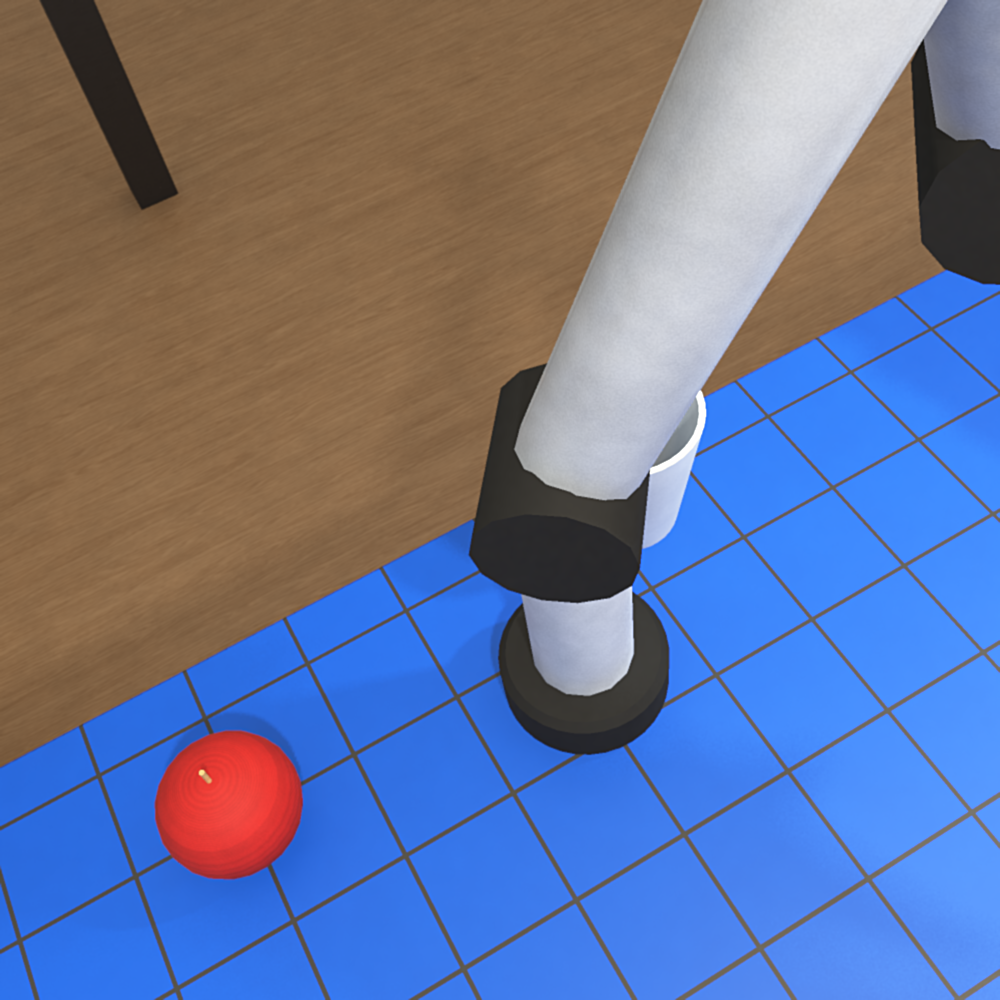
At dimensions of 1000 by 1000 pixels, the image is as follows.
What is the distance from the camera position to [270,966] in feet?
1.747

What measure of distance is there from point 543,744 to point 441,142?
5.275 feet

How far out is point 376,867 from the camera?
55.2 centimetres

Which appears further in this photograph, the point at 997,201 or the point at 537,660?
the point at 537,660

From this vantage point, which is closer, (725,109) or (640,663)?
(725,109)

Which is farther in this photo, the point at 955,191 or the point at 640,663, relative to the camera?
the point at 640,663

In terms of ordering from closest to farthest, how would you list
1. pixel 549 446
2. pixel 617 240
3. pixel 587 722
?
pixel 617 240 < pixel 549 446 < pixel 587 722

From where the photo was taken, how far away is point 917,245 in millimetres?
1753

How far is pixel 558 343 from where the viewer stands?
379 mm

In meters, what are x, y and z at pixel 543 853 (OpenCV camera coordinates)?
(0.020, 0.166, 0.547)

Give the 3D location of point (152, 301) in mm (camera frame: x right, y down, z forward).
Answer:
(-556, -318, 1863)

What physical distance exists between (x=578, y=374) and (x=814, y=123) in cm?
11.9

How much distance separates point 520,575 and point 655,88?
176.3 centimetres

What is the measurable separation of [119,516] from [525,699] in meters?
1.213

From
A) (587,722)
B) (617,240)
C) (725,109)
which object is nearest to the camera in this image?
(725,109)

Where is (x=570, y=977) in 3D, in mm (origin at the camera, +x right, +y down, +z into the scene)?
(31, 212, 516)

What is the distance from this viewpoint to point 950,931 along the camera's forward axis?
51.0 centimetres

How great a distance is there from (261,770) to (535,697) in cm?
13.1

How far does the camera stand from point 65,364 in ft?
5.930

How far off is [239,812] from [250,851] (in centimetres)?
1.9

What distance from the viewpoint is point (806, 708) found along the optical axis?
573 mm

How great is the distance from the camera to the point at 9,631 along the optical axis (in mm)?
1549

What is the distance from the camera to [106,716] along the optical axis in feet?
2.007
